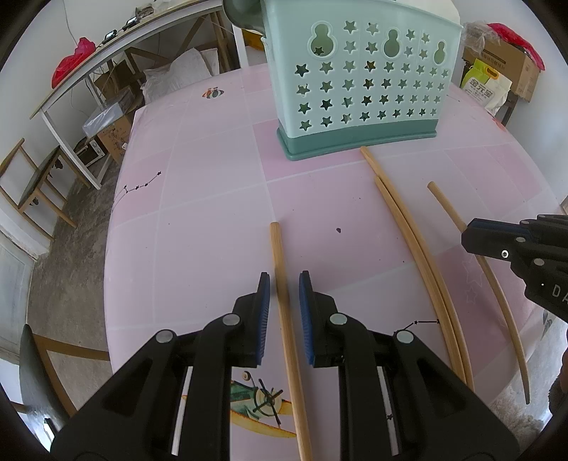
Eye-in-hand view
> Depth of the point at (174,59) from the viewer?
It's about 1.102 m away.
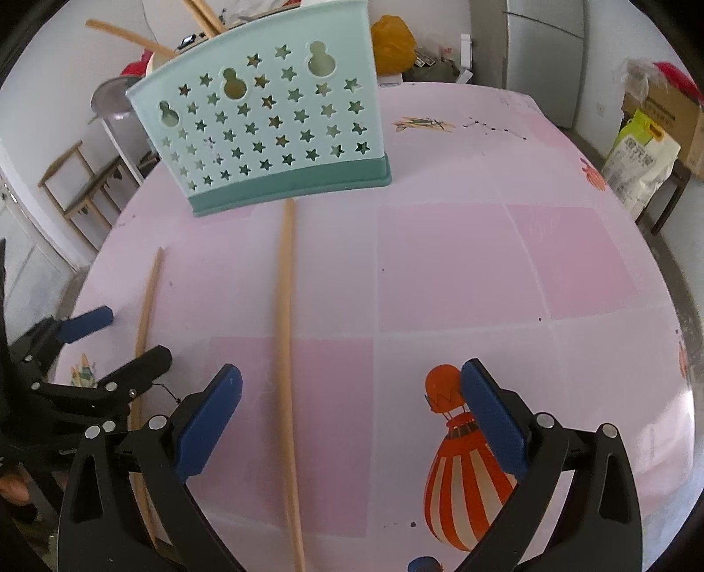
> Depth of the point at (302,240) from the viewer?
It's about 0.178 m away.
